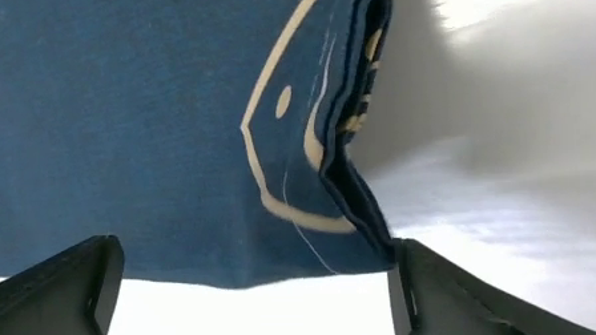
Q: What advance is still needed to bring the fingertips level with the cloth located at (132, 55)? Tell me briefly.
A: Around 10.5 cm to go.
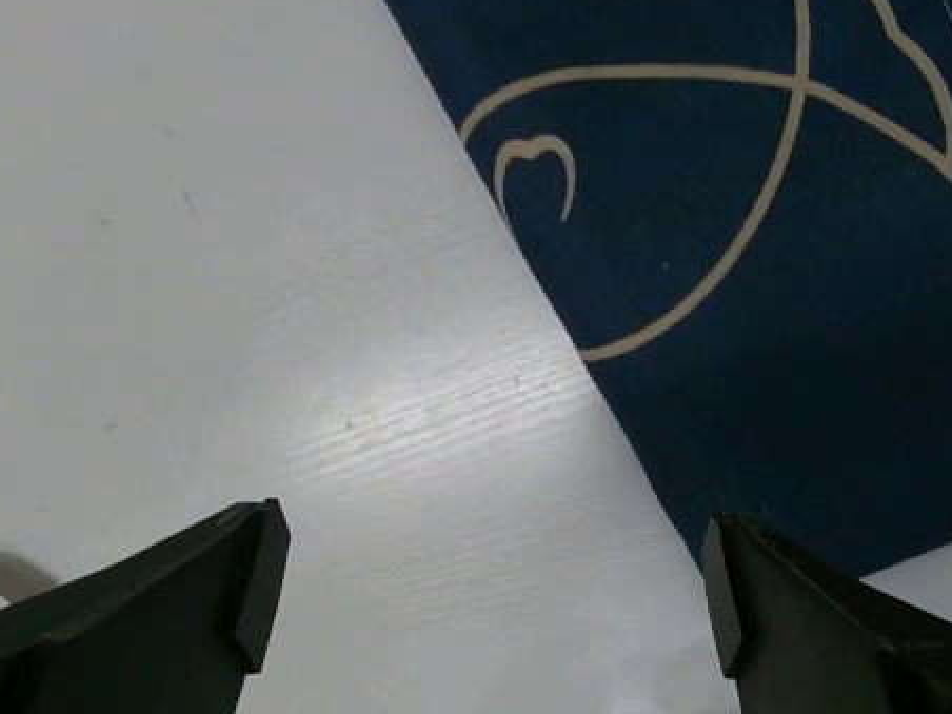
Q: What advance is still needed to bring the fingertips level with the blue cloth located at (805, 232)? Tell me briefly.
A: Around 17.6 cm to go.
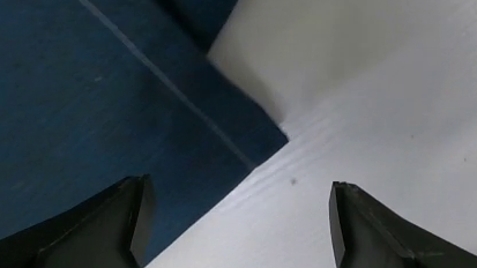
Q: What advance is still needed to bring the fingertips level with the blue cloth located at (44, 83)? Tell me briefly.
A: Around 4.0 cm to go.
